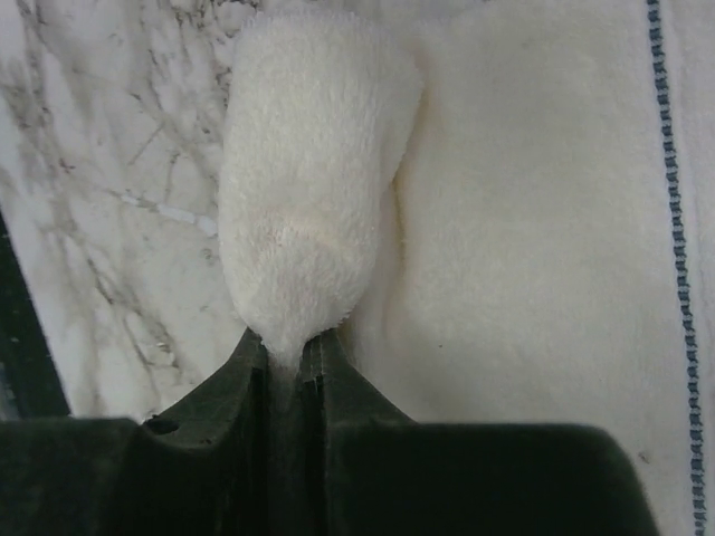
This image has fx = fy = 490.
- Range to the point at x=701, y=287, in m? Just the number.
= 0.137
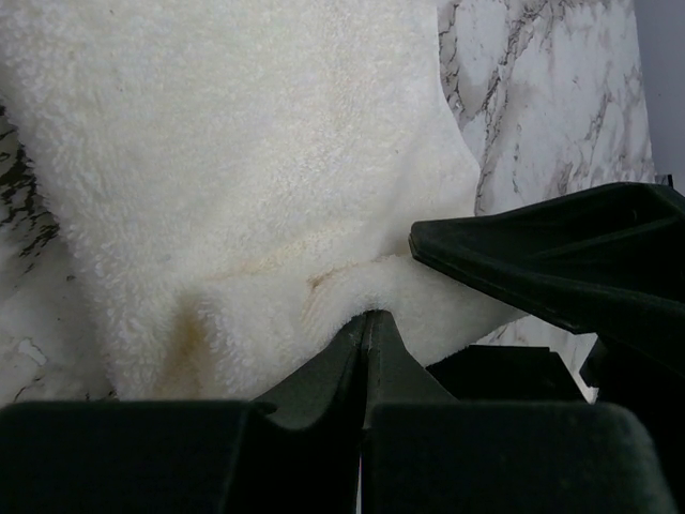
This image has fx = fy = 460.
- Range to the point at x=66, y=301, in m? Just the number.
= 0.108
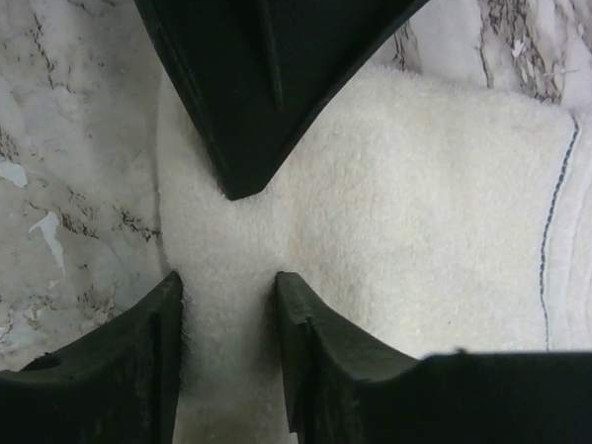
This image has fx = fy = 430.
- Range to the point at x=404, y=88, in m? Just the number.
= 0.169
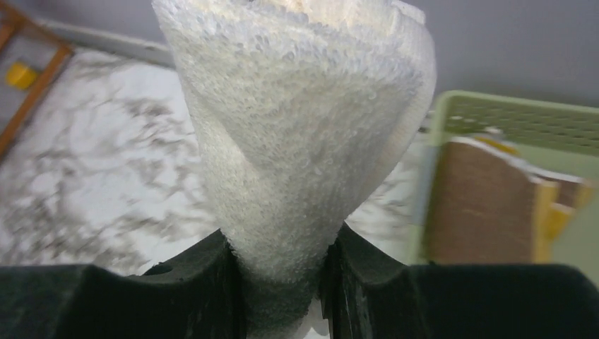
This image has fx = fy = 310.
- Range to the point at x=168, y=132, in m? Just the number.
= 0.473
